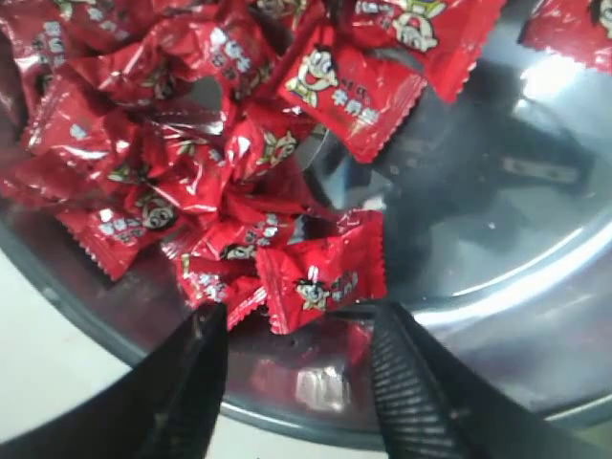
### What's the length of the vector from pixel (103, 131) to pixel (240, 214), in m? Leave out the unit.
0.047

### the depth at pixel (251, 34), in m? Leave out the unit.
0.124

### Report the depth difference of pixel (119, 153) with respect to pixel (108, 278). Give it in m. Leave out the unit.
-0.025

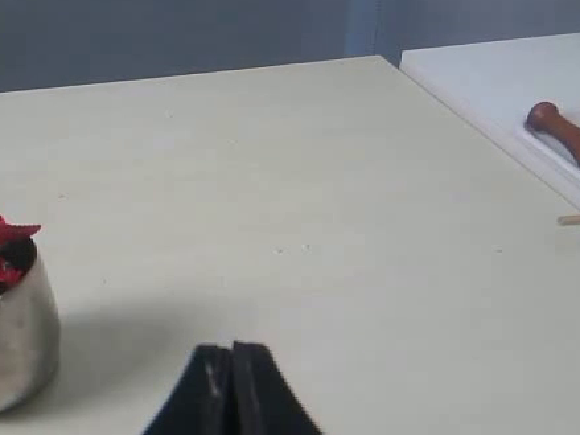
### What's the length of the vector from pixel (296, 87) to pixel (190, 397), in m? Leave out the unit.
0.576

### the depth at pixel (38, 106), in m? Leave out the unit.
0.590

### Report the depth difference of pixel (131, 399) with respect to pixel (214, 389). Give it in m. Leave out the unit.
0.229

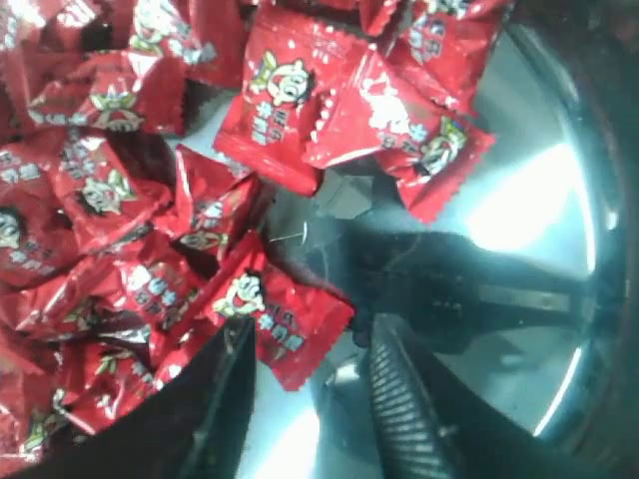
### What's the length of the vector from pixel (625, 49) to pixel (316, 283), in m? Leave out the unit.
0.092

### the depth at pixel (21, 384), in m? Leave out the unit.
0.138

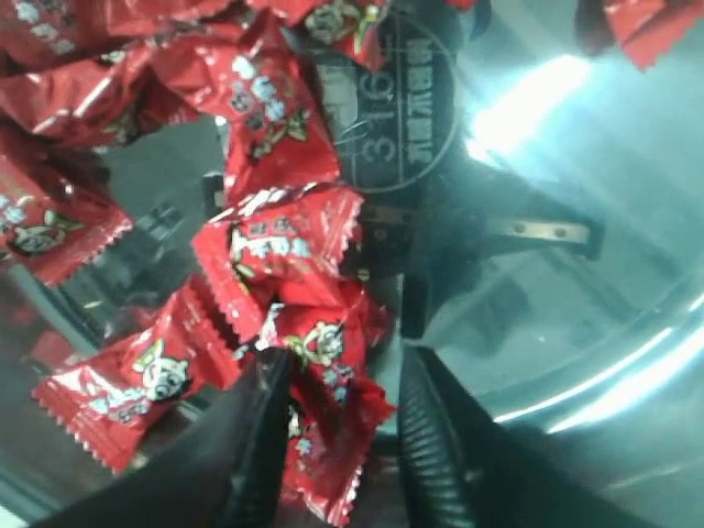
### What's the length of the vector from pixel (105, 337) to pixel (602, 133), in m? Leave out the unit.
0.130

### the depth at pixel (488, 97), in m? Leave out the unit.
0.117

